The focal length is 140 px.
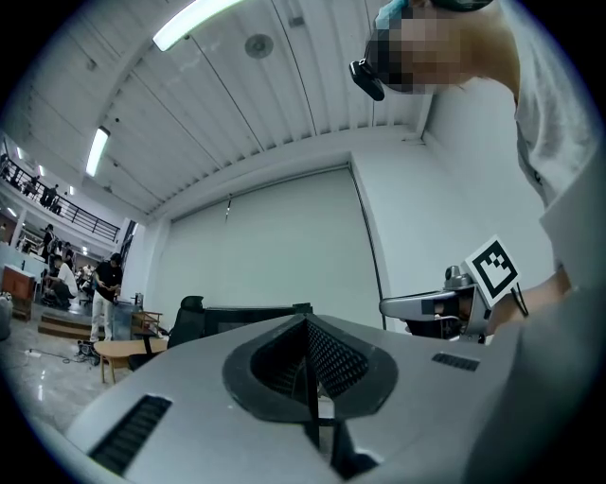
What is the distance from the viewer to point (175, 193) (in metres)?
2.120

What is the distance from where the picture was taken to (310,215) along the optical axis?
153.3cm

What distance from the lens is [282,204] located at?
66.17 inches

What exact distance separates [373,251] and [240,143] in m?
2.041

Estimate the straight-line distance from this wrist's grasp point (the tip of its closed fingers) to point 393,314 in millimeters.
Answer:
144

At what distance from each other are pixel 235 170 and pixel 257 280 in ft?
5.094

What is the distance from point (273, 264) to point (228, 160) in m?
1.644

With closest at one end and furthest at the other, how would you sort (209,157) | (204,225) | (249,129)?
(249,129) < (209,157) < (204,225)

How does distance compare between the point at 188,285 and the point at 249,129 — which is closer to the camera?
the point at 249,129

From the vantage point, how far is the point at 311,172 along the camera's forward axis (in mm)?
1710

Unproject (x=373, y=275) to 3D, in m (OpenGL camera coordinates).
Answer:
(0.631, -0.286, -1.178)

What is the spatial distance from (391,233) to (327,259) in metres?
0.607

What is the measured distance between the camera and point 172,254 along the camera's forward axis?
2.013m

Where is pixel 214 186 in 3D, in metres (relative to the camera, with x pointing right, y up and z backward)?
(-1.315, 0.854, -1.867)

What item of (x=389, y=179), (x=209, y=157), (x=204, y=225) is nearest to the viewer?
(x=389, y=179)

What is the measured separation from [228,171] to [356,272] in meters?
2.141

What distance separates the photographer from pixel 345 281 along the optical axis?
4.017 feet

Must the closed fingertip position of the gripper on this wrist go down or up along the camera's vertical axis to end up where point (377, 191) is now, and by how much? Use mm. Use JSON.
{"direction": "up", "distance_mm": 542}

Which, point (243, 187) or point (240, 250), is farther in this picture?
point (243, 187)

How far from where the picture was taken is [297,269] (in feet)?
4.484

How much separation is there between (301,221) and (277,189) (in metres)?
0.618

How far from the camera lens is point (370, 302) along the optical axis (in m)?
1.111

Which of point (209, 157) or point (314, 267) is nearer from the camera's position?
point (314, 267)

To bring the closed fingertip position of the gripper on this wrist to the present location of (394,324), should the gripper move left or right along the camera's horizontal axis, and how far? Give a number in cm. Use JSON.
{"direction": "right", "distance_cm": 64.1}

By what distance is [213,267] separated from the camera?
1.661 m

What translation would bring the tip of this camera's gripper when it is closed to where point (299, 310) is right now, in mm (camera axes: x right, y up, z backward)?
(-18, -194, -388)

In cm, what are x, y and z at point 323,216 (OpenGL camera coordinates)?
(22.2, 29.2, -148.8)
